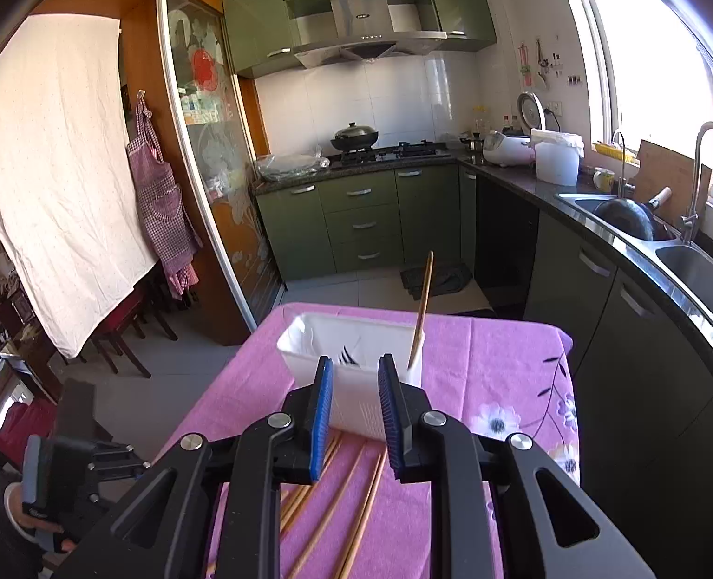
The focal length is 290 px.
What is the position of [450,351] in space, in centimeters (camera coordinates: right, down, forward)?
(15.5, 10.0, 44.4)

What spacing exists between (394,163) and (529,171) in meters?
0.79

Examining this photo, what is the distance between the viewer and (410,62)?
1.65 metres

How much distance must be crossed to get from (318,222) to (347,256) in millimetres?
313

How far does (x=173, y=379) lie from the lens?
4.835 ft

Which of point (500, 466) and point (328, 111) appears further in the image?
point (328, 111)

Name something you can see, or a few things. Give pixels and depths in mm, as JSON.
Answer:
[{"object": "white utensil holder", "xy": [354, 390], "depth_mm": 270}]

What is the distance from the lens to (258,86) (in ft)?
5.63

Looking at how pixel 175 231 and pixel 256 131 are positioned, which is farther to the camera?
pixel 256 131

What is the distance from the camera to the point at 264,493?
0.163 feet

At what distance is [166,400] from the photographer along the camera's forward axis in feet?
4.34

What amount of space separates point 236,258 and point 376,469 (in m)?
1.38

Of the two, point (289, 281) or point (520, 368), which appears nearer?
point (520, 368)

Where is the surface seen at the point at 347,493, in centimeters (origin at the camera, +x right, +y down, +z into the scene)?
(-1.0, 24.2, 27.8)

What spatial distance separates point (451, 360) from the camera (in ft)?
1.40

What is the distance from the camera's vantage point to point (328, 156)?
203.6 centimetres

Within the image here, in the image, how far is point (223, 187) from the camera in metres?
1.35

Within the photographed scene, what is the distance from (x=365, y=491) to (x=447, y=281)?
1.72 metres
